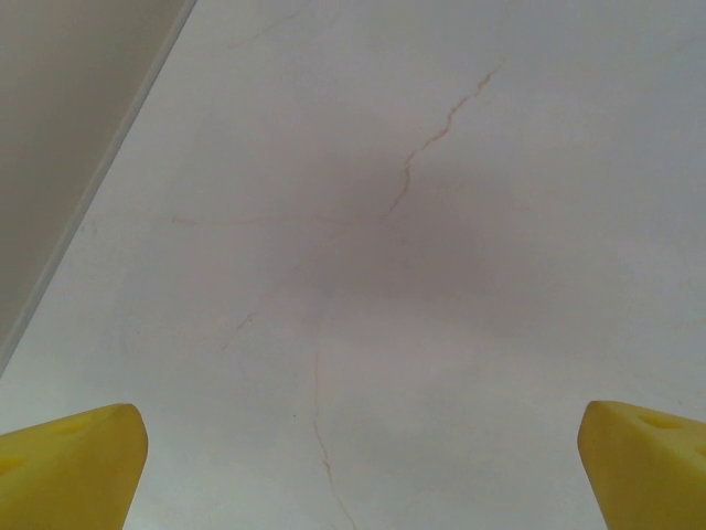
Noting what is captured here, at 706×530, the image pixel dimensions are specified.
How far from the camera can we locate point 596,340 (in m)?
0.184

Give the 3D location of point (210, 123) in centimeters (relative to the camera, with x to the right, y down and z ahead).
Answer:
(-8.7, -8.6, 26.2)

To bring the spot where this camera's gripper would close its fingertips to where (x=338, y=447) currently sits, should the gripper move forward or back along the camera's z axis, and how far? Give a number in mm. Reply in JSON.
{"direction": "forward", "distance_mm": 100}

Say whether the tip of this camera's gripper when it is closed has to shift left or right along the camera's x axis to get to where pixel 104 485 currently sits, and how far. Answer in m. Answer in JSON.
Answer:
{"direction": "left", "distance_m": 0.049}

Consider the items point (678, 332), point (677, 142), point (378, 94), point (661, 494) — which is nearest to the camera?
point (661, 494)

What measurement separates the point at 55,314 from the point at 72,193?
0.272ft

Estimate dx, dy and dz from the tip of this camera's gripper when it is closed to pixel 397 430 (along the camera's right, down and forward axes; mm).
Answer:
(18, 38, 97)

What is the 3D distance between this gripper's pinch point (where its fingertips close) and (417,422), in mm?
106

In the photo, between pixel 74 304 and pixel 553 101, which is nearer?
pixel 553 101

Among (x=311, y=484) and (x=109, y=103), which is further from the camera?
(x=109, y=103)

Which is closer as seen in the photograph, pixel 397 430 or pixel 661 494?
pixel 661 494

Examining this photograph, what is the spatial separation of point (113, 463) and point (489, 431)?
0.148 metres

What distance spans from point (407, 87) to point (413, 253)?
97 mm

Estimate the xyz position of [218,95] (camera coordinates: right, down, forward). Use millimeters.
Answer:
(-83, -104, 267)

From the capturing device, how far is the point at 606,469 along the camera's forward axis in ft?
0.278

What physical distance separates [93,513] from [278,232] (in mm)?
165

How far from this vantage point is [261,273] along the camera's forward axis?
22.6 centimetres

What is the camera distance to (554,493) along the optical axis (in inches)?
6.77

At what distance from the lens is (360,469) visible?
189 mm

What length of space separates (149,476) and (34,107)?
23.0 centimetres

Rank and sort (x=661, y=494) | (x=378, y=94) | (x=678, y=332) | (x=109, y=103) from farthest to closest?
(x=109, y=103)
(x=378, y=94)
(x=678, y=332)
(x=661, y=494)

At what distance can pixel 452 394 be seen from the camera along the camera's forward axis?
0.190 metres

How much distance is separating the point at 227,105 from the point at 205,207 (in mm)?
67

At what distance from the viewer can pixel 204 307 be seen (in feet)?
0.746

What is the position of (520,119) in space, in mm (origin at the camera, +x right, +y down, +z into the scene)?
(85, -74, 220)

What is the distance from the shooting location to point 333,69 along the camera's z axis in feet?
0.834

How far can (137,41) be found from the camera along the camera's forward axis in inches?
12.25
